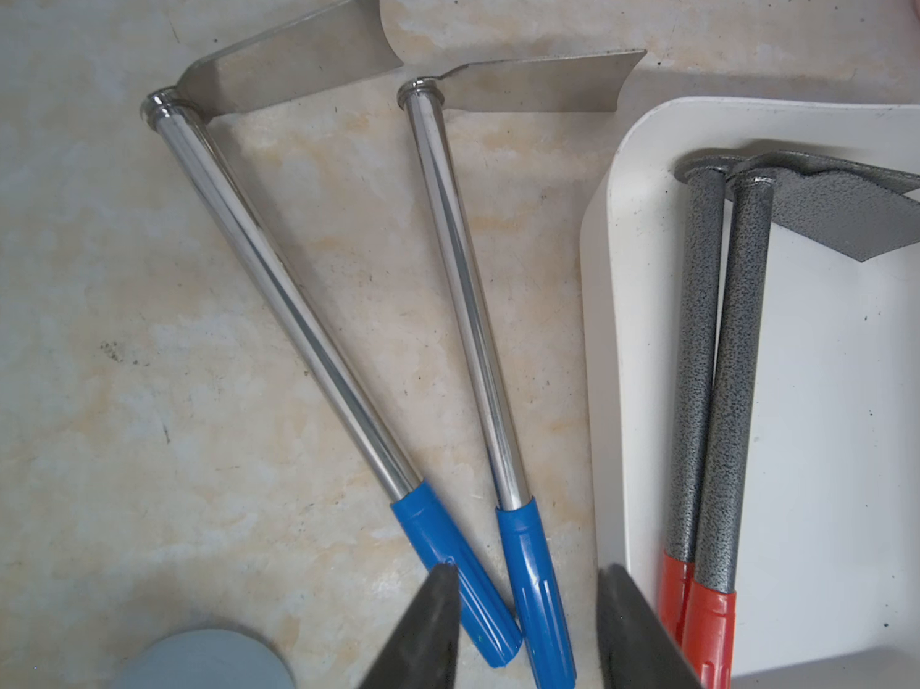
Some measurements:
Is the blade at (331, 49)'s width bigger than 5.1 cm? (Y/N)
N
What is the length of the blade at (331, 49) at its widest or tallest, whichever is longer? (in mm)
My estimate is 111 mm.
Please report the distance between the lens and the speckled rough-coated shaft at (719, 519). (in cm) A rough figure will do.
Roughly 24 cm from the viewpoint.
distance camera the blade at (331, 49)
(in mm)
That's 227 mm.
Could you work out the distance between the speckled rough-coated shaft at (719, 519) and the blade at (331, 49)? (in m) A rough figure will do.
They're about 0.33 m apart.
